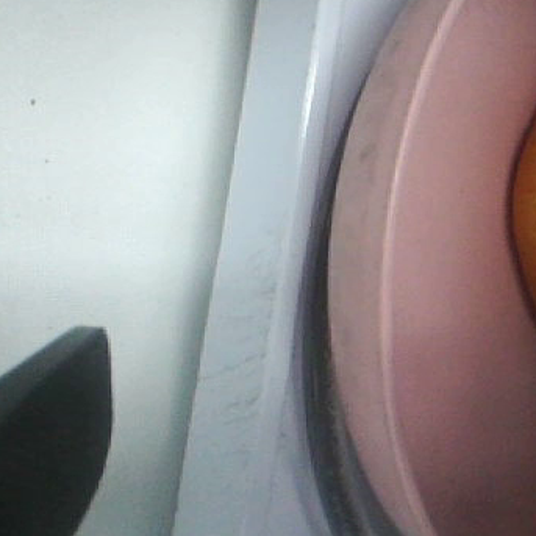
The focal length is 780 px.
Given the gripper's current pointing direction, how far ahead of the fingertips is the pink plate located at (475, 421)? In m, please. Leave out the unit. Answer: 0.089
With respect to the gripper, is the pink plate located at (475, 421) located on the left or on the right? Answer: right
